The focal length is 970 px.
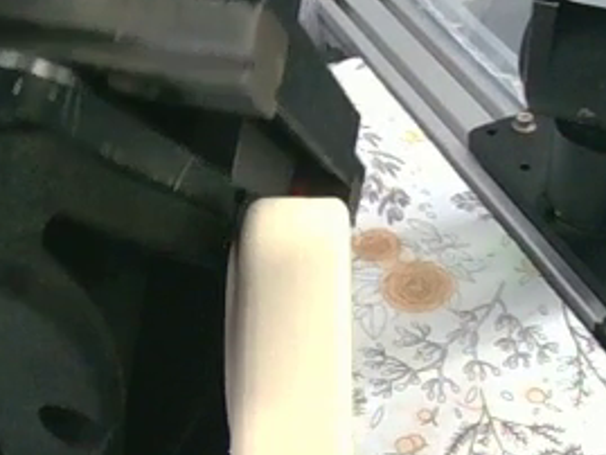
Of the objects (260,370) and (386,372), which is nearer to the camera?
(260,370)

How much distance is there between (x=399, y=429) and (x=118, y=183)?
1.287 feet

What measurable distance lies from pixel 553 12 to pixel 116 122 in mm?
395

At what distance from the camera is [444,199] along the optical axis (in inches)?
23.02

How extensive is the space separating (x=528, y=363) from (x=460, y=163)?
6.62 inches

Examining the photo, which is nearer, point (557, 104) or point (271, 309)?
point (271, 309)

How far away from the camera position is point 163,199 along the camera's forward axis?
3.69 inches

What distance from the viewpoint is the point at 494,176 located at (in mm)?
588

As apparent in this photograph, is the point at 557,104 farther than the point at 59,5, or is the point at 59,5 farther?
the point at 557,104

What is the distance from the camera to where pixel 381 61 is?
70.6 centimetres

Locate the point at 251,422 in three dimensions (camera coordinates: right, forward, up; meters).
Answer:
(-0.005, 0.092, -0.019)

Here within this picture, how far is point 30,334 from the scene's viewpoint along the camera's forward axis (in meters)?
0.086

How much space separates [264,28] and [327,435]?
0.038 meters

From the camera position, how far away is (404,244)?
21.99 inches

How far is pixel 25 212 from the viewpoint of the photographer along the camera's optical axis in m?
0.073

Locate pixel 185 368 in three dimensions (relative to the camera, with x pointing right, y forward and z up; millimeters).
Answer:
(-17, 138, -20)

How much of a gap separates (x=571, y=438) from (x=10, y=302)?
0.405 metres

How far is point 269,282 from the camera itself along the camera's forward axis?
0.099 meters

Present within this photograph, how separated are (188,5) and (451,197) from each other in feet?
1.702

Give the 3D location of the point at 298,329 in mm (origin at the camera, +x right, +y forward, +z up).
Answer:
(0, 96, -10)

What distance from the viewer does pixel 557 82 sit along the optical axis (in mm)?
463
